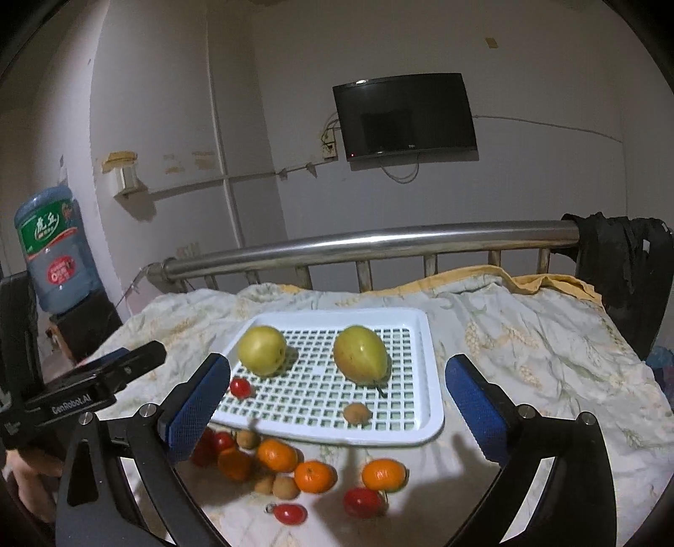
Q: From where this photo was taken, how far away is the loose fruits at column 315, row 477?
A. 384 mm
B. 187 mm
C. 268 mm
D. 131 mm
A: B. 187 mm
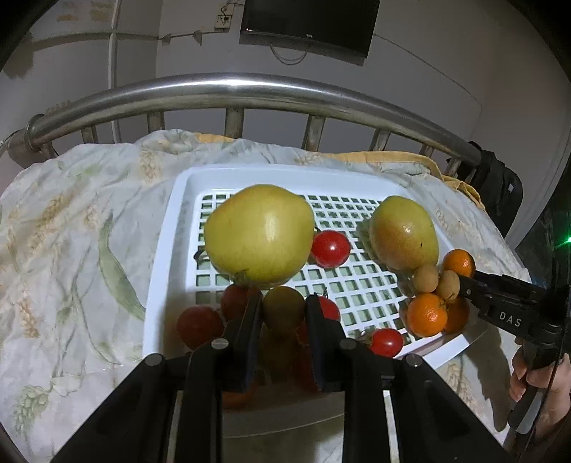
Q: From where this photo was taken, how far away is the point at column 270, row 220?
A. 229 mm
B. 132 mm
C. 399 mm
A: B. 132 mm
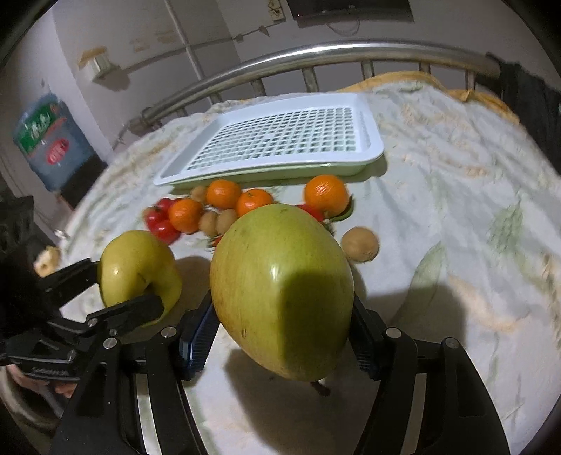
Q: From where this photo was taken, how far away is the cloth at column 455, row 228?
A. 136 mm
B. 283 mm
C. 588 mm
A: A. 136 mm
